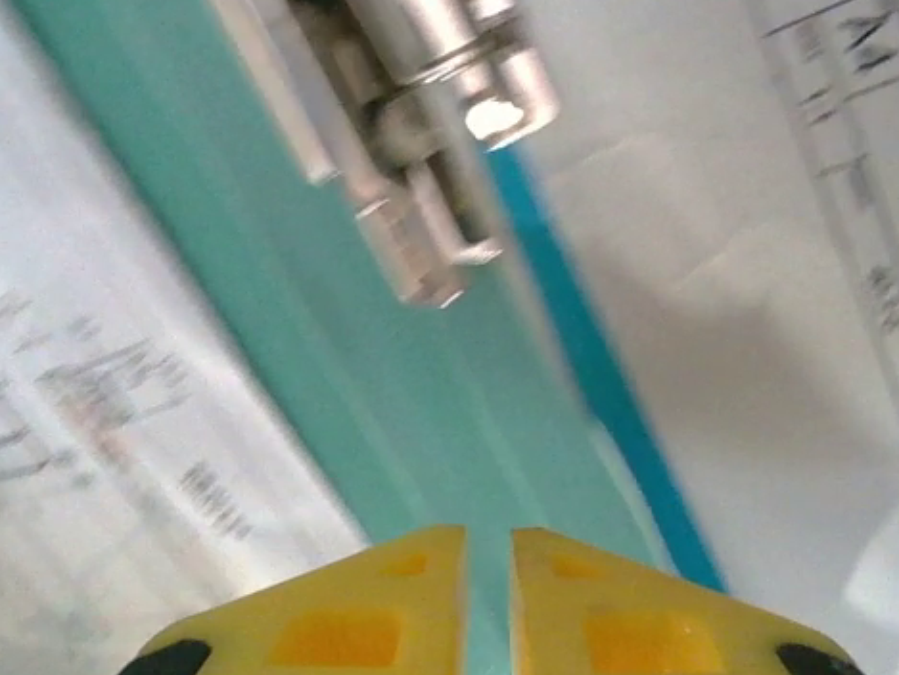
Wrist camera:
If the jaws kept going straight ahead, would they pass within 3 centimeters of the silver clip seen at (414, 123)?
no
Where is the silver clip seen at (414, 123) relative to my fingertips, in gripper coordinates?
left: 1.0 centimeters, up: 4.9 centimeters, forward: 2.4 centimeters
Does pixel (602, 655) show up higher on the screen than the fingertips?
no
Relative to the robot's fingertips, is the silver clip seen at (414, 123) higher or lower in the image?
higher
